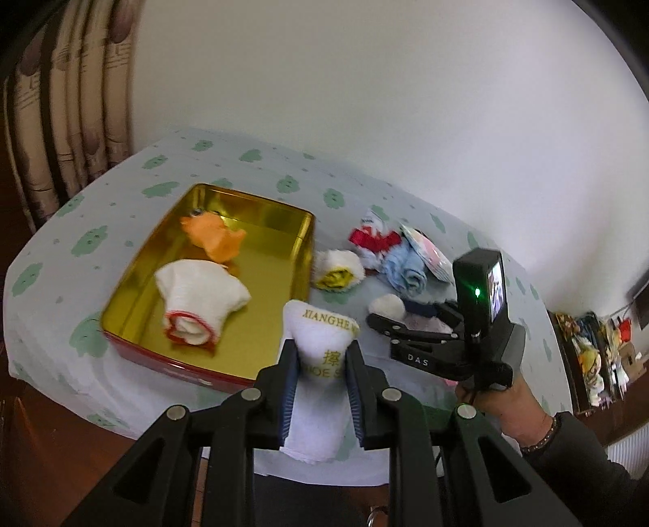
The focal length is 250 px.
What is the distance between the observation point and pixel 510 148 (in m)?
0.43

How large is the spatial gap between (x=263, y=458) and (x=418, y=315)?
0.25 meters

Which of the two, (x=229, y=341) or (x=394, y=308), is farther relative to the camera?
(x=394, y=308)

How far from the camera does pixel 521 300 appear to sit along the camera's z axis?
1.654 feet

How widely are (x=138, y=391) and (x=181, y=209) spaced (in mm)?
216

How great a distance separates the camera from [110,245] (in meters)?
0.24

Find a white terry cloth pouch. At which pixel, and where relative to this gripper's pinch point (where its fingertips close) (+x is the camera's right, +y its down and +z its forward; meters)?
(323, 353), offset (0.001, -0.001, -0.019)

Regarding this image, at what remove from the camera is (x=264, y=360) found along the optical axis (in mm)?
235

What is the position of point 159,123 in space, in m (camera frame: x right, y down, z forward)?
(-0.476, -0.463, 0.513)

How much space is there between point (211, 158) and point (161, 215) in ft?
0.70

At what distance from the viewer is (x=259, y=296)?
0.28 metres

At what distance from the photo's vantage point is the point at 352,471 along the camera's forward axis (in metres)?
0.19

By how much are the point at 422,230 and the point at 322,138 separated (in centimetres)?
31.8

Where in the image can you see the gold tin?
(302, 260)

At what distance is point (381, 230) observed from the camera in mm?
361

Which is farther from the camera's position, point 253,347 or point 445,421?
point 253,347

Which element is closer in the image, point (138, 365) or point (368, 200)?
point (138, 365)

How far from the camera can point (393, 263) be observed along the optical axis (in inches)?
13.43

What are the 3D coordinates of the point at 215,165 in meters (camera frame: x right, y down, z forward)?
(-0.210, -0.230, 0.433)
